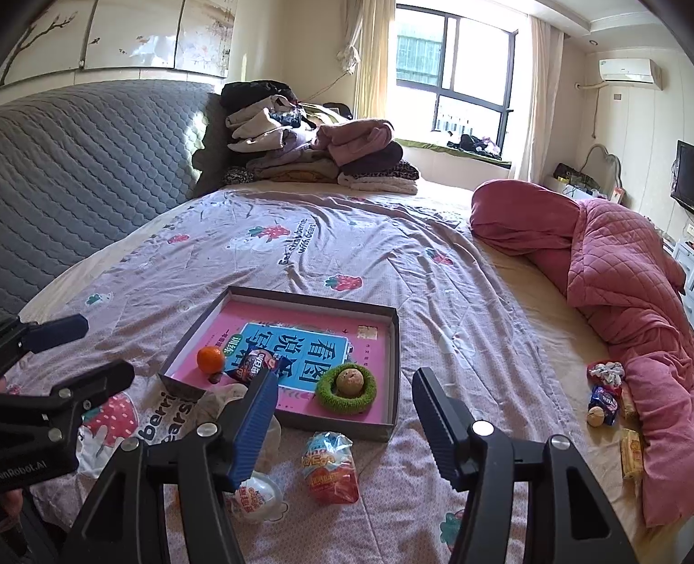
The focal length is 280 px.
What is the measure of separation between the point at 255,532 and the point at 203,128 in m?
1.491

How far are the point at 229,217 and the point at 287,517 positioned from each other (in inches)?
32.08

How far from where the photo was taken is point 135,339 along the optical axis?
359mm

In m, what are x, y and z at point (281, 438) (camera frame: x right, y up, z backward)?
(-0.072, -0.171, -0.269)

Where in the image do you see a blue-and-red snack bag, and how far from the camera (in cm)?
[329, 463], 20.8 cm

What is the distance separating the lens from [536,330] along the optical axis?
0.474m

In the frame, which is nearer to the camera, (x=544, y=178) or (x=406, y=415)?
(x=406, y=415)

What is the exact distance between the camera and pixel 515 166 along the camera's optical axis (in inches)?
93.47

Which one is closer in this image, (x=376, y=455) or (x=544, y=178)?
(x=376, y=455)

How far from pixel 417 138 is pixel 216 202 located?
99.35 inches

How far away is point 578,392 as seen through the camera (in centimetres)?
32.8

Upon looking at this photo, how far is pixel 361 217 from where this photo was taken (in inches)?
34.22

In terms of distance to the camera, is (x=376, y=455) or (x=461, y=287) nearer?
(x=376, y=455)

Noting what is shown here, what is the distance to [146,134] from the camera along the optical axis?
2.459 feet

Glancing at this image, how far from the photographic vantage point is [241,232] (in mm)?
726

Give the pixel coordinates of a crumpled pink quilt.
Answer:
(632, 301)

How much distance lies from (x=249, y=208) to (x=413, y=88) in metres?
3.030

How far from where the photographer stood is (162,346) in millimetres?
362

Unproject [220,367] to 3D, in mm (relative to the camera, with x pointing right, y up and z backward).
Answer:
(-168, -112, -333)
